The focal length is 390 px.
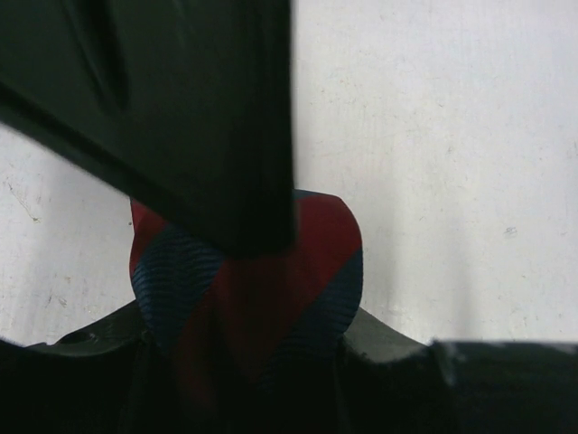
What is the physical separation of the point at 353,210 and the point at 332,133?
0.04 meters

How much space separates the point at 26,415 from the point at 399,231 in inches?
5.72

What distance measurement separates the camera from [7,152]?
0.521ft

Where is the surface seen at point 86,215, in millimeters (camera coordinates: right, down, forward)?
(-83, -1, 154)

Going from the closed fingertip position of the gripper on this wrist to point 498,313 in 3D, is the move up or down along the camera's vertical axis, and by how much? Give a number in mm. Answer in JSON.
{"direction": "down", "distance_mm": 19}

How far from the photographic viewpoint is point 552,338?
157 mm

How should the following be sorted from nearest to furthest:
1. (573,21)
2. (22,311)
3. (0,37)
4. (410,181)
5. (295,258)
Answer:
(0,37), (295,258), (22,311), (410,181), (573,21)

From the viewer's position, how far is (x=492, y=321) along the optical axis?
6.17 inches

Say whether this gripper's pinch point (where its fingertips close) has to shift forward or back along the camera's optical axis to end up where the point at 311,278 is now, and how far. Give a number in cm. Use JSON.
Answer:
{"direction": "back", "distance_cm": 6.9}

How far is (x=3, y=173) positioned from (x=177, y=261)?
12.9 centimetres

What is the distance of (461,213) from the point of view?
0.17 meters

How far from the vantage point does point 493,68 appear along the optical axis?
19.1cm

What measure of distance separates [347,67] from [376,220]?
7.4 centimetres

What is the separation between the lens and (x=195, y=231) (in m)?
0.06

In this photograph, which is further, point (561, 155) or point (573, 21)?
point (573, 21)

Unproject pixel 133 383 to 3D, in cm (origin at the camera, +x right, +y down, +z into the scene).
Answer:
(-2.5, 2.7, 6.2)

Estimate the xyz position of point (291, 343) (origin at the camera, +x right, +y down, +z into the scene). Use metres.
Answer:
(0.000, 0.025, 0.078)

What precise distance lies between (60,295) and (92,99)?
124 millimetres

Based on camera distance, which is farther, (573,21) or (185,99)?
(573,21)

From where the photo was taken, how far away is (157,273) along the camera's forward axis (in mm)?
78

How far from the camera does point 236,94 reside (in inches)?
2.07

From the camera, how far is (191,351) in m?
0.08

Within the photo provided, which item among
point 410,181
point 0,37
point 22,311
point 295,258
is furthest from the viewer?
point 410,181

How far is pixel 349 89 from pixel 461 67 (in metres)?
0.06

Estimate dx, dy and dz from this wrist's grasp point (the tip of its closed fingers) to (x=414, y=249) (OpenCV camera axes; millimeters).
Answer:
(65, -6, 14)

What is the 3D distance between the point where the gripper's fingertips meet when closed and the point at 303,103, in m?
0.08

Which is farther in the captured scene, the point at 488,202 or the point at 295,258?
the point at 488,202
